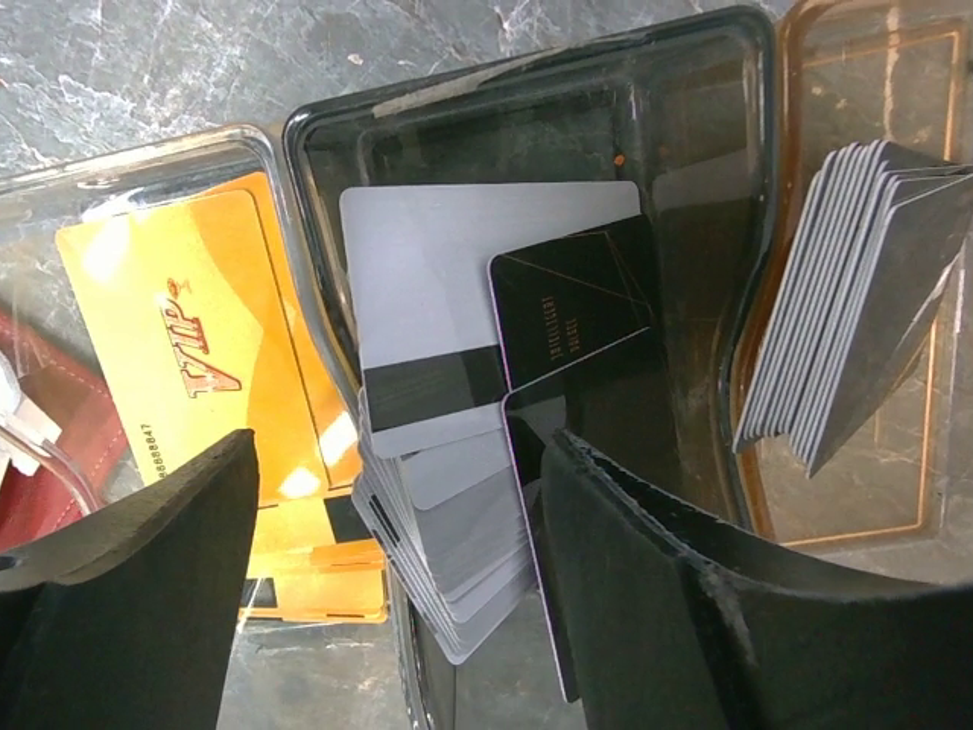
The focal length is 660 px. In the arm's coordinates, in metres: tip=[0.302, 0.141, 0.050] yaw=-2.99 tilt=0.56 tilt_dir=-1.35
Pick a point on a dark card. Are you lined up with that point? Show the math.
Dark card: at (576, 282)
Going straight down, the gripper lands at: (398, 441)
Error right in the picture ≈ 0.039 m
Error up in the picture ≈ 0.035 m
Picture right, in the arm's axes = (cos(yaw), sin(yaw)) = (cos(-2.99), sin(-2.99)) = (-0.989, -0.151)
Picture up, in the arm's axes = (-sin(yaw), cos(yaw)) = (0.151, -0.989)
Move = error right × picture right + error up × picture up = 0.039 × (-0.989, -0.151) + 0.035 × (0.151, -0.989) = (-0.033, -0.041) m
Goal = tip + move = (0.302, 0.141) + (-0.033, -0.041) = (0.269, 0.100) m
Length of the move = √((-0.033)² + (-0.041)²) = 0.053 m
Lined up (within 0.02 m)? 0.053 ≥ 0.02, so no
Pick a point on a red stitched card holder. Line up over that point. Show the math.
Red stitched card holder: at (35, 510)
Going straight down, the gripper lands at: (398, 441)
Error right in the picture ≈ -0.119 m
Error up in the picture ≈ -0.046 m
Picture right, in the arm's axes = (cos(yaw), sin(yaw)) = (cos(-2.99), sin(-2.99)) = (-0.989, -0.151)
Picture up, in the arm's axes = (-sin(yaw), cos(yaw)) = (0.151, -0.989)
Move = error right × picture right + error up × picture up = -0.119 × (-0.989, -0.151) + (-0.046) × (0.151, -0.989) = (0.111, 0.063) m
Goal = tip + move = (0.302, 0.141) + (0.111, 0.063) = (0.413, 0.204) m
Length of the move = √(0.111² + 0.063²) = 0.128 m
Lined up before the move (within 0.02 m)? 0.128 ≥ 0.02, so no
